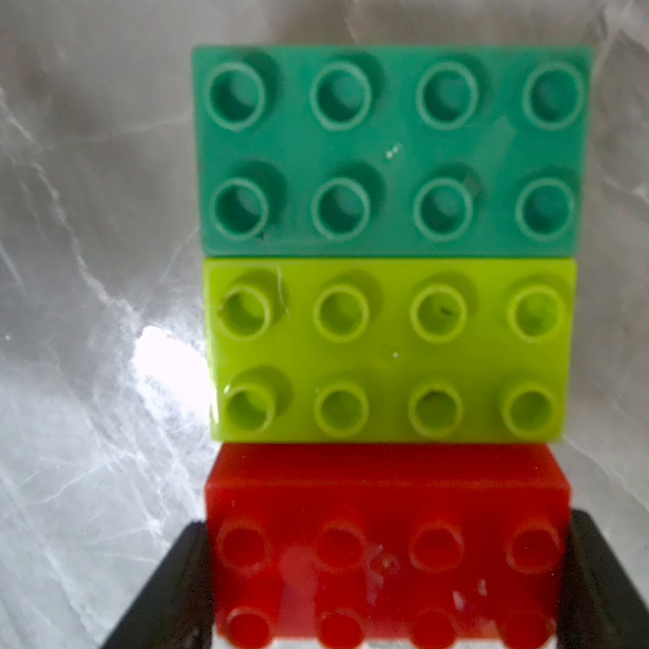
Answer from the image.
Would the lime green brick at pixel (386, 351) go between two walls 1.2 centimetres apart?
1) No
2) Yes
1)
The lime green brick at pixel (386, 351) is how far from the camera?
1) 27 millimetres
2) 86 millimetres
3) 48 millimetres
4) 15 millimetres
2)
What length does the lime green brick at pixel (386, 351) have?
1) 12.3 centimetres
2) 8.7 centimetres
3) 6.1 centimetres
3)
